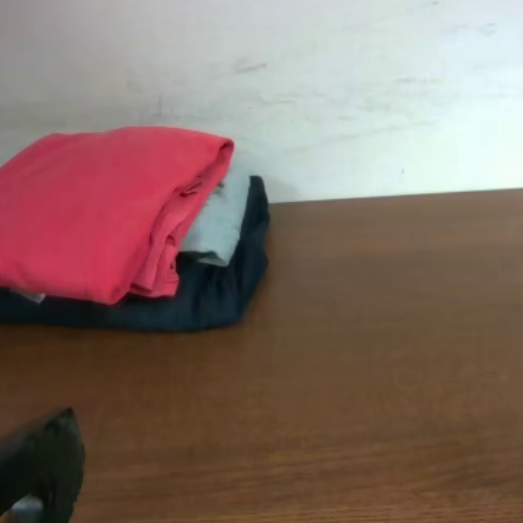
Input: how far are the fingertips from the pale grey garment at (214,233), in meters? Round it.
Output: 0.34 meters.
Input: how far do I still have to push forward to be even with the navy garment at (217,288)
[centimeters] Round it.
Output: 28 centimeters.
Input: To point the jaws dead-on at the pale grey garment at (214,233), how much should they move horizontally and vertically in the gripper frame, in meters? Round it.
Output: 0.09 meters left, then 0.09 meters down.
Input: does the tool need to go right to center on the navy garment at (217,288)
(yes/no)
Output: No.
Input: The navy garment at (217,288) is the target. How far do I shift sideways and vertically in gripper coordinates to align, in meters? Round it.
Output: 0.08 meters left, then 0.12 meters down.
